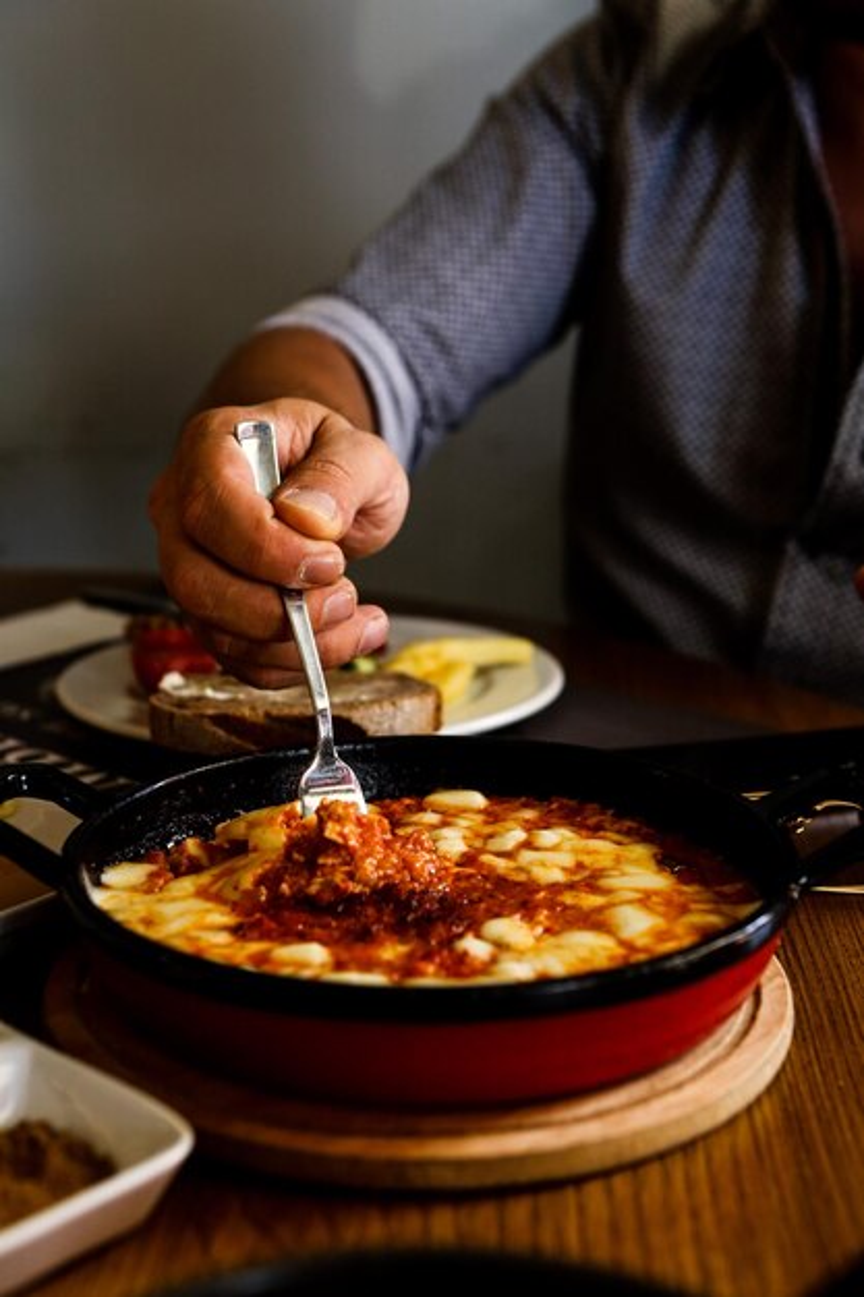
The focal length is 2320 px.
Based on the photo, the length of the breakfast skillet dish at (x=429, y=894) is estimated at 18.5 centimetres.
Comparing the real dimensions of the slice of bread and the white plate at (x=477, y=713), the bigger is the white plate.
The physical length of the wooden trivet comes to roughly 17.5 centimetres.
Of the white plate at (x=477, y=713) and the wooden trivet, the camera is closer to the wooden trivet.
